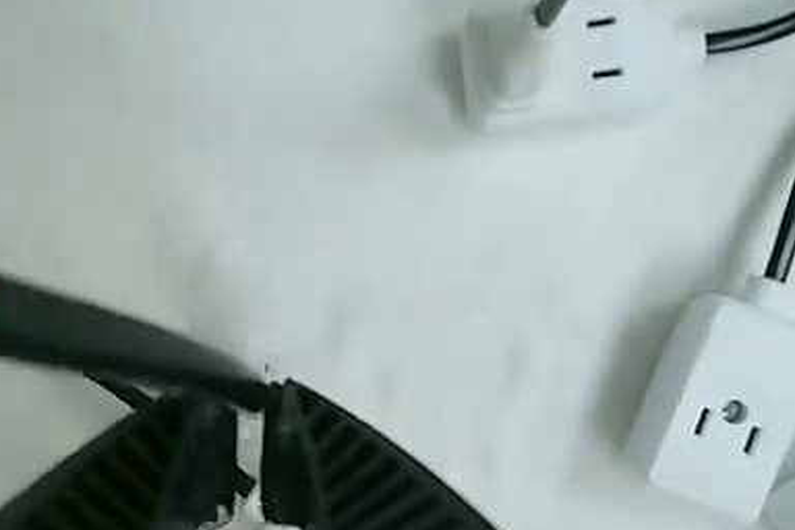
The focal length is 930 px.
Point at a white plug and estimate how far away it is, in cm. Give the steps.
Position in the image: (740, 373)
Opposite edges: (683, 495), (780, 284)
Apparent size = √((780 − 683)² + (495 − 284)²) = 232 px
Physical size ≈ 5.5 cm
Distance = focal length × physical size ÷ apparent size = 930 × 5.5 ÷ 232 = 22.0 cm
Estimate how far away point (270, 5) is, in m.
0.25
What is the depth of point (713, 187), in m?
0.24
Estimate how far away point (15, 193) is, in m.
0.26
